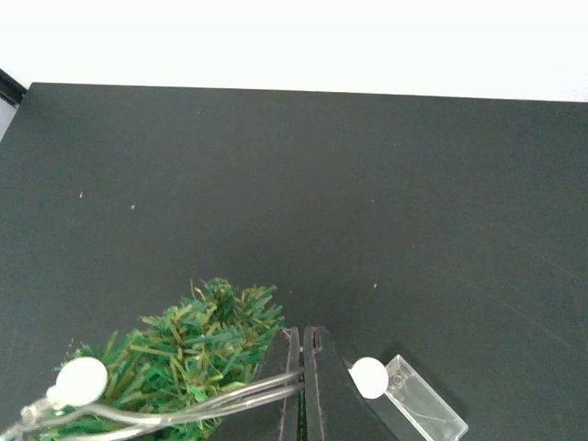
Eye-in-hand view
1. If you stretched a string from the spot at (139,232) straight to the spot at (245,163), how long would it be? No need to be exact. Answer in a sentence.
I get 154 mm.
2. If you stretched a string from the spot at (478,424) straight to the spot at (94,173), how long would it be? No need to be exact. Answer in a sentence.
I get 519 mm.
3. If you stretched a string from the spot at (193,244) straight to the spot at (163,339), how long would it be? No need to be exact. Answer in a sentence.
I get 261 mm.
